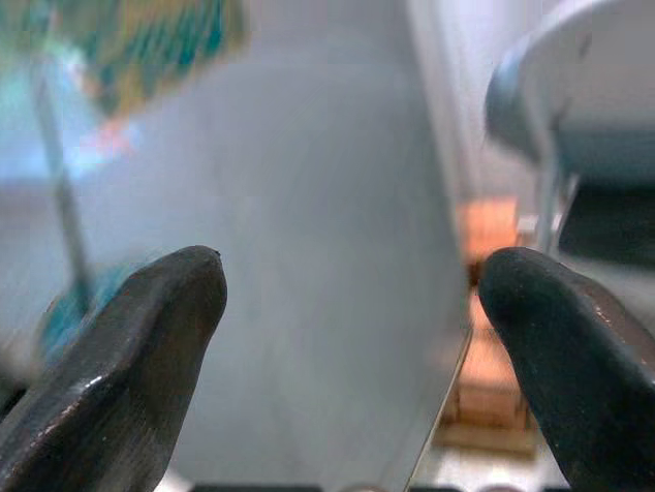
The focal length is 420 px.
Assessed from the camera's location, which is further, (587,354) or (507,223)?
(507,223)

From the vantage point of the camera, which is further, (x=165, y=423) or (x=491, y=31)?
(x=491, y=31)

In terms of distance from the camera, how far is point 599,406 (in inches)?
2.54

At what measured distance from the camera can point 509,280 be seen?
0.091 m

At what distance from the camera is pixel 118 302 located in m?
0.069

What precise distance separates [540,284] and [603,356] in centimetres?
2.0

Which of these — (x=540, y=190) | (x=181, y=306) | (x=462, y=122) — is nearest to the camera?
(x=181, y=306)

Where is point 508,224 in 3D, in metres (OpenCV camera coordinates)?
(0.441, -0.051, 1.018)

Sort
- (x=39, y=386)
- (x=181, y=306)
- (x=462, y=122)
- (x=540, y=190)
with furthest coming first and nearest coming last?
(x=462, y=122)
(x=540, y=190)
(x=181, y=306)
(x=39, y=386)

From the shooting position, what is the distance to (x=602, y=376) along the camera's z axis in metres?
0.064

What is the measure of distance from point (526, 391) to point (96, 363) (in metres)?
0.078

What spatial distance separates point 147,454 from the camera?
6.8cm

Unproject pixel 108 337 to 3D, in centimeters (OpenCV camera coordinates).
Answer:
(-3.2, 1.4, 6.2)

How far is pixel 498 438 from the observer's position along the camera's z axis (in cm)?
84.2

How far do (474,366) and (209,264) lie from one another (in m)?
0.795

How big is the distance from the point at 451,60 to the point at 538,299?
3.211 ft

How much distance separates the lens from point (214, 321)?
10.2cm

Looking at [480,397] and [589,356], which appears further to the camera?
[480,397]

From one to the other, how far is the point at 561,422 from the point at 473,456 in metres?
0.929

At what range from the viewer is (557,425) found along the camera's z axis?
0.074m

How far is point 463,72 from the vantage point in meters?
0.943

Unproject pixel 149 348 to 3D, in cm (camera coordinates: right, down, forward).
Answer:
(-2.8, 1.6, 6.6)

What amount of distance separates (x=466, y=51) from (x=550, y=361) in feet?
3.229
